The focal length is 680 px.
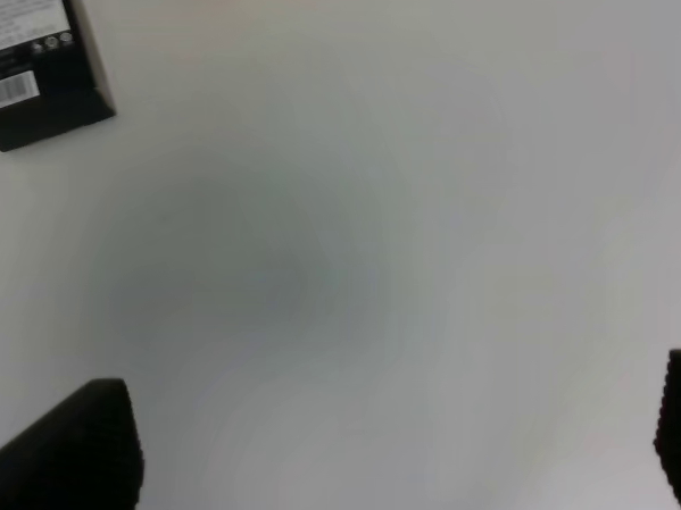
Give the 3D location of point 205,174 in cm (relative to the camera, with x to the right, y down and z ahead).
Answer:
(-7.6, -4.6, 38.6)

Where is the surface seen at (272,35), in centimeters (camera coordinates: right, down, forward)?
(-4.0, -12.7, 39.9)

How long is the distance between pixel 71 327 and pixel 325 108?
0.19m

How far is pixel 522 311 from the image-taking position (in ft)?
1.15

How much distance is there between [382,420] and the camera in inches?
13.67

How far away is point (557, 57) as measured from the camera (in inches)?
14.80

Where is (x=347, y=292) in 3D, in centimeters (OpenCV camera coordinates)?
(0.4, 2.0, 36.3)

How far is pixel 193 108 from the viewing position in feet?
1.30

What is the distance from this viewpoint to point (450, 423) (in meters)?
0.34

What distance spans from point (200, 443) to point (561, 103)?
262mm

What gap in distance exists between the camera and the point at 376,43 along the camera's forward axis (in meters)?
0.39

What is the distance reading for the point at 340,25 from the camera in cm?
39.5

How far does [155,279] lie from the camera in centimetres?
37.7

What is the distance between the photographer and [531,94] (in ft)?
1.23

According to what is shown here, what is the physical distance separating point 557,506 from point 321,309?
0.489 ft

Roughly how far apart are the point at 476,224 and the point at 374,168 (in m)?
0.06

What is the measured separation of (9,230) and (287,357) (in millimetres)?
177

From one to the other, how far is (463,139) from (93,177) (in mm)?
209
